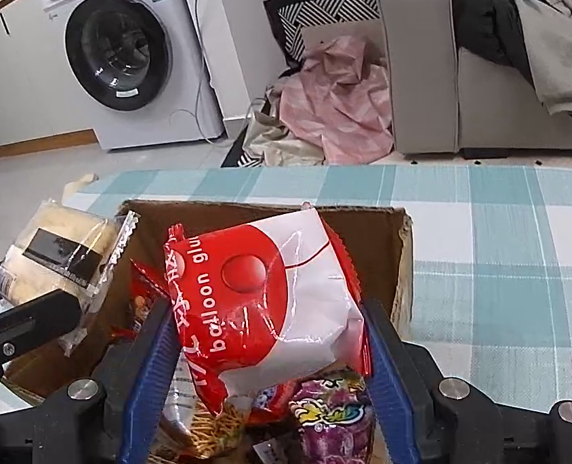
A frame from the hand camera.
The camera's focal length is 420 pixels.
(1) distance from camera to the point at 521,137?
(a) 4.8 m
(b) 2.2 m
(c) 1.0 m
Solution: c
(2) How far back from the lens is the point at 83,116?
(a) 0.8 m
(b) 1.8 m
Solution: b
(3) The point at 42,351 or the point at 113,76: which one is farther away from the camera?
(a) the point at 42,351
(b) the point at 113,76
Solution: b
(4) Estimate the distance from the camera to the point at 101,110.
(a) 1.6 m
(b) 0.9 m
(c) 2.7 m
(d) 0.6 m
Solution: a
